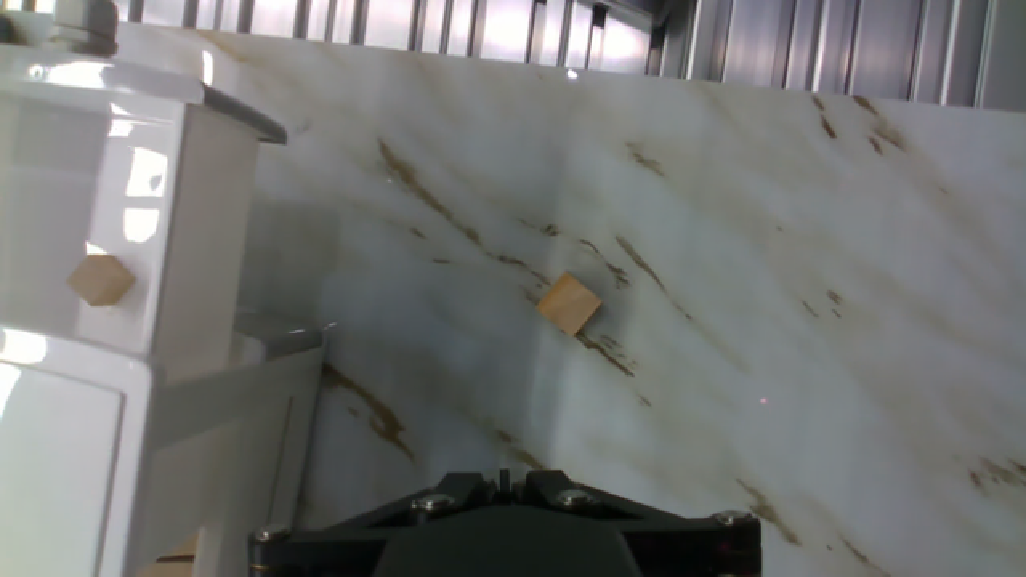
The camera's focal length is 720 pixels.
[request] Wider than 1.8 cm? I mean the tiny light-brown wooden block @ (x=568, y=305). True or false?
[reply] True.
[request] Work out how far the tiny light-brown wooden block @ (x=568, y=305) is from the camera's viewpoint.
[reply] 444 mm.
